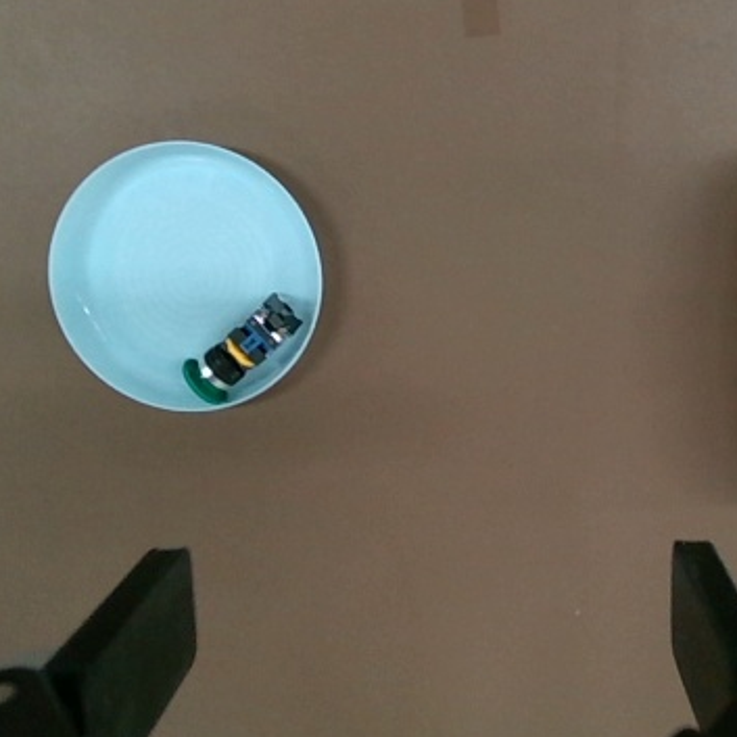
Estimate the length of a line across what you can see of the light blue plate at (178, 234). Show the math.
Real size: about 18.6 cm
Opposite edges: (49, 276), (320, 276)
Size in pixels = 320 - 49 = 271 px
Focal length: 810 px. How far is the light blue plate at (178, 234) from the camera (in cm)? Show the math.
Depth = focal length * real size / size in pixels = 810 * 18.6 / 271 = 55.6 cm
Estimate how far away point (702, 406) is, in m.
0.574
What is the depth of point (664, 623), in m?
0.592
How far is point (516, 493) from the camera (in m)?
0.581
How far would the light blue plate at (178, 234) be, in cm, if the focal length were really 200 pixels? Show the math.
Depth = focal length * real size / size in pixels = 200 * 18.6 / 271 = 13.7 cm
